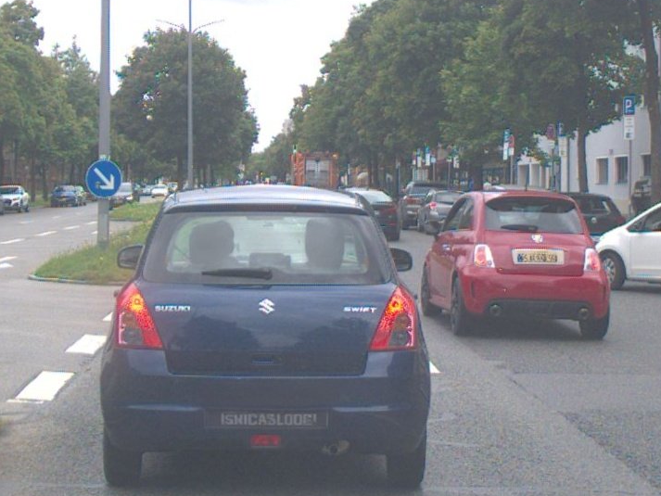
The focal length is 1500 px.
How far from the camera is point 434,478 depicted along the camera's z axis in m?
7.45

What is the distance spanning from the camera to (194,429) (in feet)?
23.4

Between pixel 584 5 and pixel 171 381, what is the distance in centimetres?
2763

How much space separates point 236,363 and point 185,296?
415mm

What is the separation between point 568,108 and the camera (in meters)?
39.3

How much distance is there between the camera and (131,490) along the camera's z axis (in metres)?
7.18

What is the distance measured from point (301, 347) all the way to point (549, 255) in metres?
8.05

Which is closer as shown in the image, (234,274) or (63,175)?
(234,274)

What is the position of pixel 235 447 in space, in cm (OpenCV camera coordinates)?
(-45, 90, 712)

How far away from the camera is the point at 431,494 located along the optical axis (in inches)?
287

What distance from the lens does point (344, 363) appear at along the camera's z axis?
7139mm

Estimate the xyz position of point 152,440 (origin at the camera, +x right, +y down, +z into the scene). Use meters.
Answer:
(-0.84, 0.87, 7.11)

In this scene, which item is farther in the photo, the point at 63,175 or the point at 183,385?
the point at 63,175

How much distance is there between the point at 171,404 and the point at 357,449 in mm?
934

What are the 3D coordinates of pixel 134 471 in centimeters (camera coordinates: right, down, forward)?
(-96, 104, 737)

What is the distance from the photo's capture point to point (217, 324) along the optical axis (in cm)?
715

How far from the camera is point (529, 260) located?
14755 millimetres

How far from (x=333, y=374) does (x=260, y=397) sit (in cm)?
37

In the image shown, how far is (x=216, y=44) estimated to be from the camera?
75341 mm

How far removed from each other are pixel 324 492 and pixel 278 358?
2.17ft
